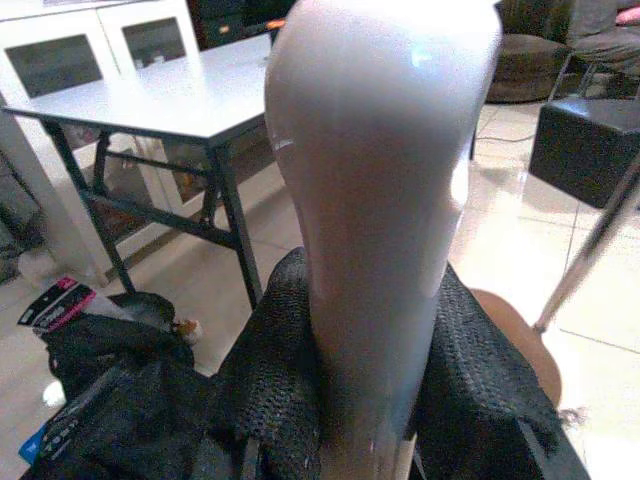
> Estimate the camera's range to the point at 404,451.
0.077 meters
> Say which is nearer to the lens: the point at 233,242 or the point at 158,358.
The point at 233,242
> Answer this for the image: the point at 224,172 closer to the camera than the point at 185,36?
Yes
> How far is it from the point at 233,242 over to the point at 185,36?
1.129 meters
